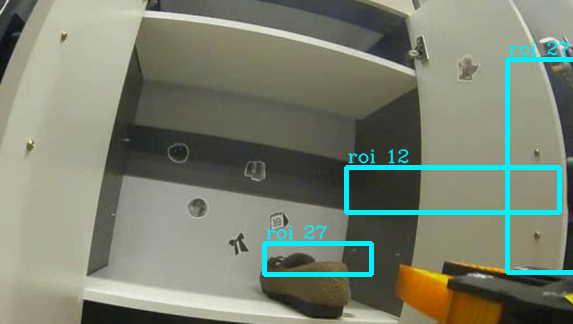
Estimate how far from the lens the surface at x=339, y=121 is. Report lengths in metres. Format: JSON {"value_m": 0.788}
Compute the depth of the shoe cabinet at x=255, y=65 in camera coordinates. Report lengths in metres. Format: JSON {"value_m": 0.605}
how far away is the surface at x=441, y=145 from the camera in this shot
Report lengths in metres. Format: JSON {"value_m": 0.484}
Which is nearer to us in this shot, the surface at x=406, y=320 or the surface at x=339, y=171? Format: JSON {"value": "surface at x=406, y=320"}
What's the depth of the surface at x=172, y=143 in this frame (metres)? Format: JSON {"value_m": 0.669}
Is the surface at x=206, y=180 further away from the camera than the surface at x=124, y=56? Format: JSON {"value": true}
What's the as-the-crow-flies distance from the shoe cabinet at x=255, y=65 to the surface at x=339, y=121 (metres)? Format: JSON {"value_m": 0.262}
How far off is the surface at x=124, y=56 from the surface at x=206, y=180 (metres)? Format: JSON {"value_m": 0.346}
